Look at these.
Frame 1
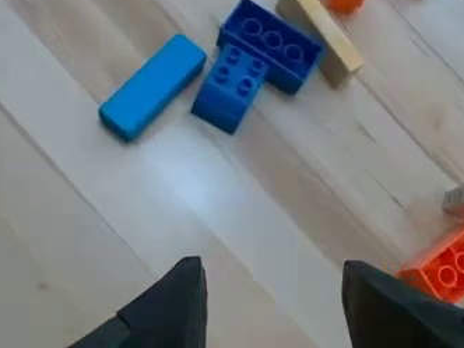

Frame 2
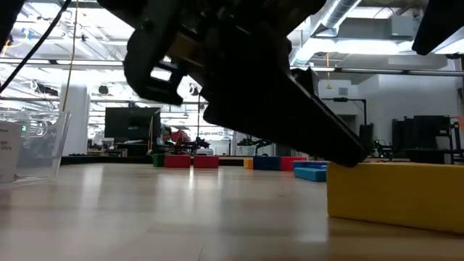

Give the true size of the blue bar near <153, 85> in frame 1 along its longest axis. 3.1 inches
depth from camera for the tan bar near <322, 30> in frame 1 12.0 inches
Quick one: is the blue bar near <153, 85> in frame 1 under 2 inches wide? yep
